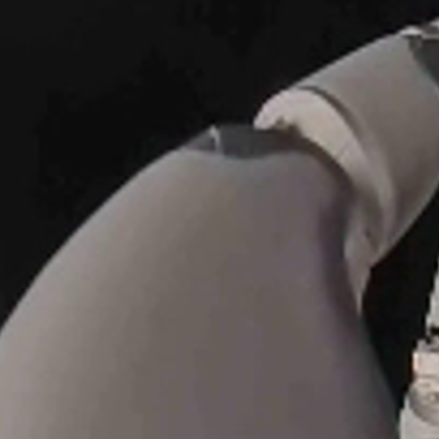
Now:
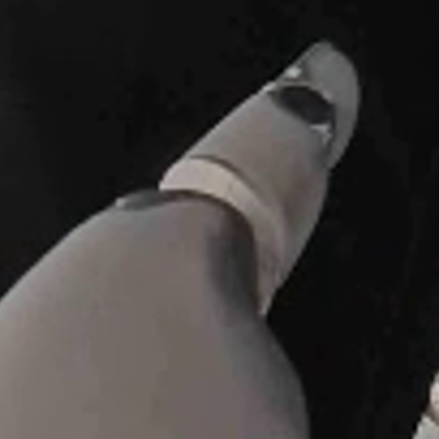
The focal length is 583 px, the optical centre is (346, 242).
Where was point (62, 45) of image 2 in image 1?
[2, 62]
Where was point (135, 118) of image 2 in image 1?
[66, 144]
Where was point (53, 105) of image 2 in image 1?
out of view
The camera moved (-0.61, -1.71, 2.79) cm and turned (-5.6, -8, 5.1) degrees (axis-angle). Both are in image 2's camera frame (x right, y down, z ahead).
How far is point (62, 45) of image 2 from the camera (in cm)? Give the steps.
In image 1: (2, 62)
Lens distortion: too large to triangulate
Depth: about 73.6 cm
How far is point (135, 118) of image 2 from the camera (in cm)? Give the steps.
In image 1: (66, 144)
Lens distortion: too large to triangulate
Depth: about 66.6 cm
